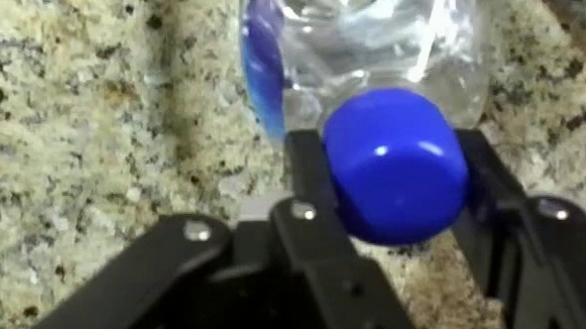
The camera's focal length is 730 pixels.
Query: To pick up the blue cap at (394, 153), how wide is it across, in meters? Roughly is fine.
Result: ~0.03 m
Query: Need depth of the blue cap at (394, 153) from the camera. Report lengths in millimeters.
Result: ~148 mm
